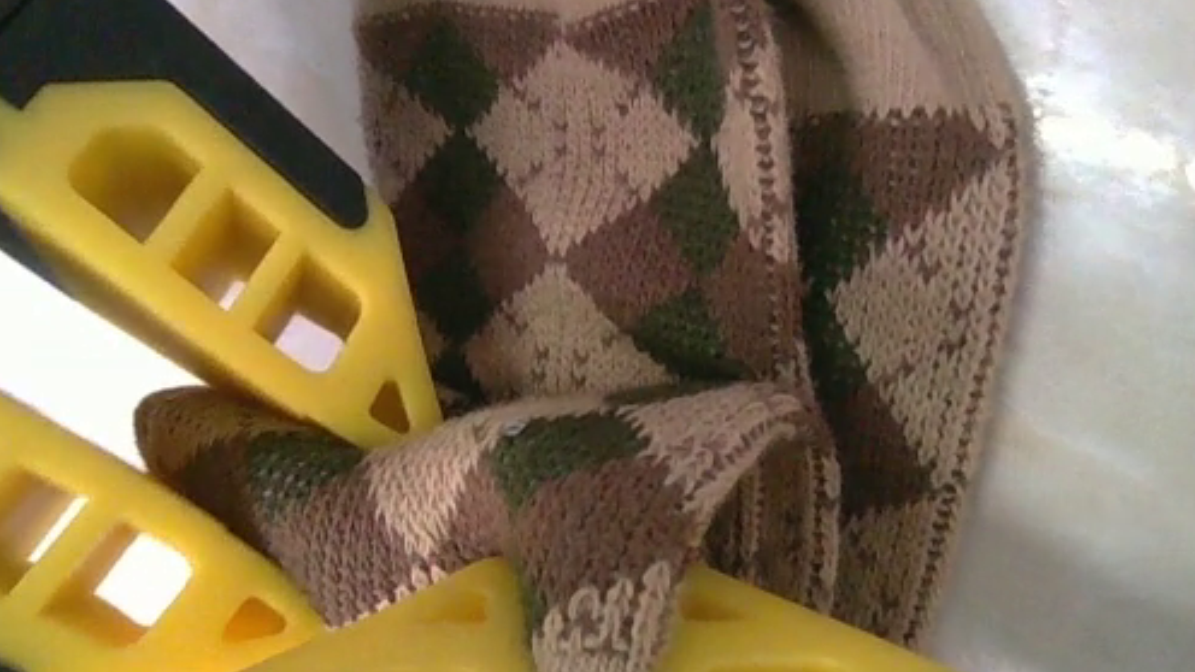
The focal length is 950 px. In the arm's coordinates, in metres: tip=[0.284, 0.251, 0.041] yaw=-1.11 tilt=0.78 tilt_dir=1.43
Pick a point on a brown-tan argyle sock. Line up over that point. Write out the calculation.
Brown-tan argyle sock: at (620, 169)
Going straight down, the gripper lands at: (733, 529)
Offset right in the image ≈ -0.008 m
Offset up in the image ≈ 0.044 m
Image right, in the arm's axes = (cos(yaw), sin(yaw)) = (cos(-1.11), sin(-1.11)) = (0.445, -0.896)
Image up, in the arm's axes = (-sin(yaw), cos(yaw)) = (0.896, 0.445)
Move = offset right · image right + offset up · image up = -0.008 · (0.445, -0.896) + 0.044 · (0.896, 0.445) = (0.036, 0.027) m
Goal = tip + move = (0.284, 0.251) + (0.036, 0.027) = (0.320, 0.278) m
Distance to move = √(0.036² + 0.027²) = 0.045 m
Lined up before moving (within 0.02 m)? 0.045 ≥ 0.02, so no
